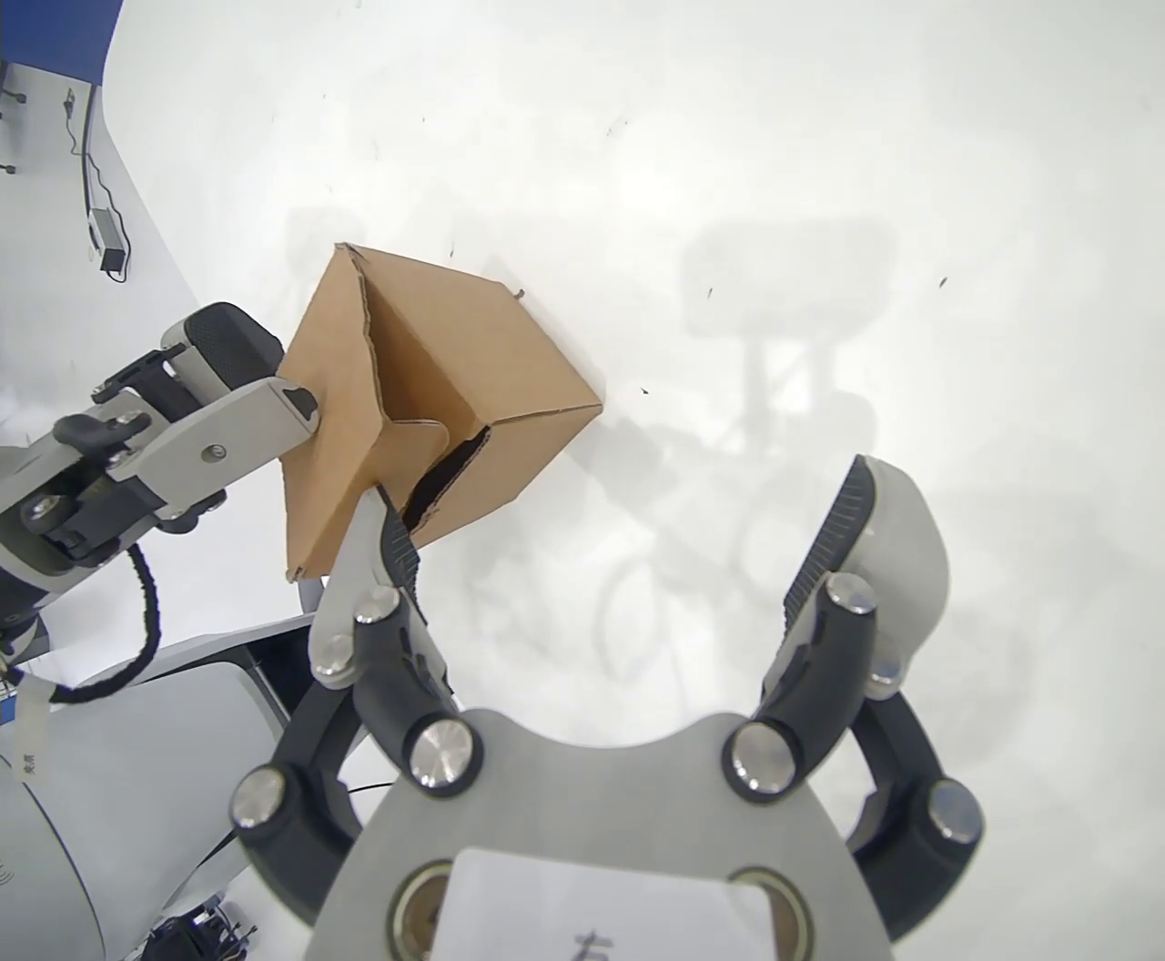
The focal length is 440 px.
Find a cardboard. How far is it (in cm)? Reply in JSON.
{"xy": [447, 399], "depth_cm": 12.4}
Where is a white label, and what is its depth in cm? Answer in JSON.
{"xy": [507, 905], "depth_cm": 4.1}
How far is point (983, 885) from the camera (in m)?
0.169
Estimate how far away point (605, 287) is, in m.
0.181
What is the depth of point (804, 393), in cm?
16.0
